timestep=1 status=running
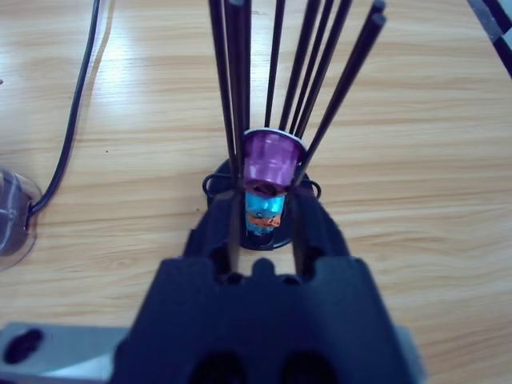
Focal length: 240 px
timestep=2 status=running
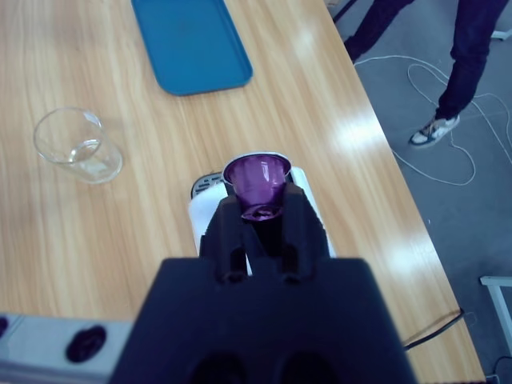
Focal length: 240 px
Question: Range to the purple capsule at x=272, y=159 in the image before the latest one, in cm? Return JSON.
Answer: {"estimate_cm": 10.6}

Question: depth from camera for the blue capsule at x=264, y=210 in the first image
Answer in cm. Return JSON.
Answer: {"estimate_cm": 13.5}

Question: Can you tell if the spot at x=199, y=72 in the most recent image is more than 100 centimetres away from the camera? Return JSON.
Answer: {"estimate": false}

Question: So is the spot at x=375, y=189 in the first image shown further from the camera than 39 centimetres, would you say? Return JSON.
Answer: {"estimate": false}

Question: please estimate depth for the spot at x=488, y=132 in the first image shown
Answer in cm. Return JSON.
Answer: {"estimate_cm": 30.0}

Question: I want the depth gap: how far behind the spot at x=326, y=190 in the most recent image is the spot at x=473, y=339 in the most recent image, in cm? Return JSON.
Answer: {"estimate_cm": 90.0}

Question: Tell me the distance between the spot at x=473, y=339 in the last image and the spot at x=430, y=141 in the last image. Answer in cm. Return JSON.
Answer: {"estimate_cm": 121.2}

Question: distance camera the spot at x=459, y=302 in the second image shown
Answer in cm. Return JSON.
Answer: {"estimate_cm": 136.4}

